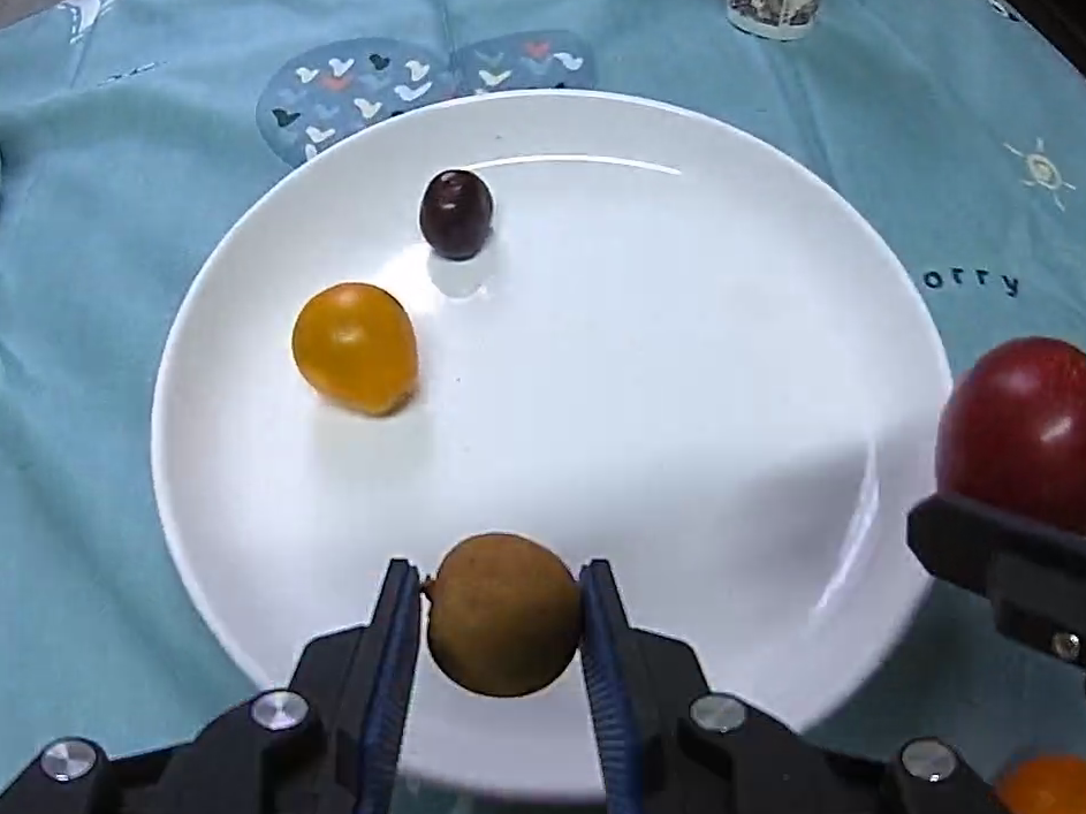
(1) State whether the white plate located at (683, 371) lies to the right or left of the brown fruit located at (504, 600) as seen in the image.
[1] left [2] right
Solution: 2
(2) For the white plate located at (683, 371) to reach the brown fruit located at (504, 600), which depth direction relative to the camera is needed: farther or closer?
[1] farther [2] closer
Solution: 2
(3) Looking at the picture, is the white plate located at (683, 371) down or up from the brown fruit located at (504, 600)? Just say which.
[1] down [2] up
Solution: 2
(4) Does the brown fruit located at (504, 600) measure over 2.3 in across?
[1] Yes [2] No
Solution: 2
